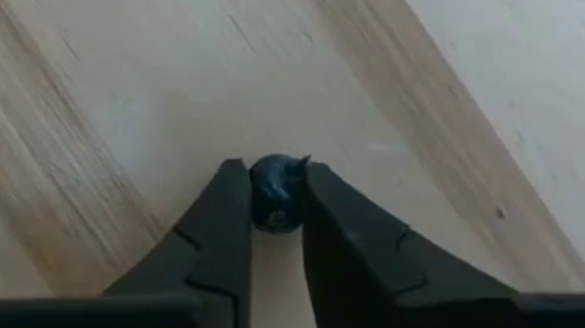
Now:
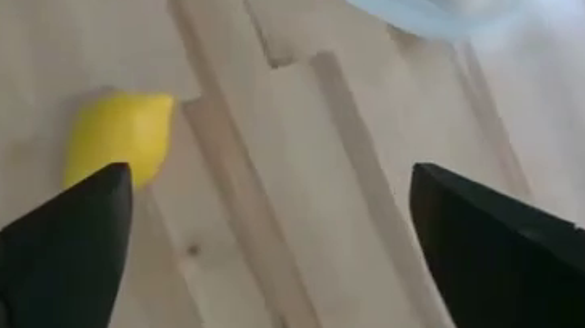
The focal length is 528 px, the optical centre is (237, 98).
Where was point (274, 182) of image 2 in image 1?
[53, 38]
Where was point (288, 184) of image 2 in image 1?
[96, 34]
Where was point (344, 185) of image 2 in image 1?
[260, 10]
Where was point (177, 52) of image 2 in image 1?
out of view
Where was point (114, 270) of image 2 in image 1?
on the gripper
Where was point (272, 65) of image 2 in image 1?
out of view
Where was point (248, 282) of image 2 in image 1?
hidden
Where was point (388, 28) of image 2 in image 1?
out of view
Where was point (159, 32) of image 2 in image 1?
out of view
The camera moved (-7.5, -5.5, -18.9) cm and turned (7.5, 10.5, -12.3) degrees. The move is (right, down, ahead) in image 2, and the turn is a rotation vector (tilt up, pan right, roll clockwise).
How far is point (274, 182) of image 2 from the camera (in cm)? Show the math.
Same point in image 1: (53, 38)
Lens distortion: small
Without the rotation = (53, 38) rotated by (-7.5, -10.5, 12.3) degrees = (-49, 54)
Shift in x = -49 − 274 = -323 px
Pixels from centre = -49 − 237 = -286 px
Depth = (focal length × move right − pixels from centre × move ahead) / shift = (528 × (-7.5) − (-286) × (-18.9)) / (-323) = (-3960 − 5405.4) / (-323) = -9365.4 / (-323) = 29.0 cm
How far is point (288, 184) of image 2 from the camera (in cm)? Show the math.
Same point in image 1: (96, 34)
Lens distortion: small
Without the rotation = (96, 34) rotated by (-7.5, -10.5, 12.3) degrees = (0, 60)
Shift in x = 0 − 288 = -288 px
Pixels from centre = 0 − 237 = -237 px
Depth = (focal length × move right − pixels from centre × move ahead) / shift = (528 × (-7.5) − (-237) × (-18.9)) / (-288) = (-3960 − 4479.3) / (-288) = -8439.3 / (-288) = 29.3 cm
